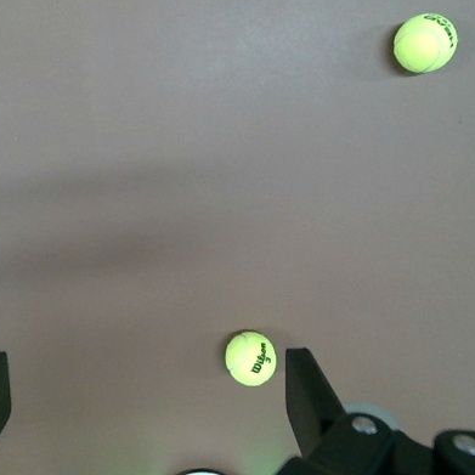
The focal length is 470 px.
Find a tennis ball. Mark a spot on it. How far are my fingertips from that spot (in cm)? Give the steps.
Where the fingertips would meet: pixel (148, 356), depth ≈ 16.4 cm
Tennis ball: pixel (425, 40), depth ≈ 54.1 cm
Forward = object depth - fingertip depth = 54.1 - 16.4 = 37.7 cm
Right of the fingertips ≈ 29.7 cm
Down from the fingertips ≈ -22.8 cm
Total distance = √(forward² + right² + down²) = √(37.7² + 29.7² + (-22.8)²) = 53.1 cm
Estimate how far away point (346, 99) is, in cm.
60.0
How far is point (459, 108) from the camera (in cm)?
59.6
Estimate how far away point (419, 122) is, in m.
0.602
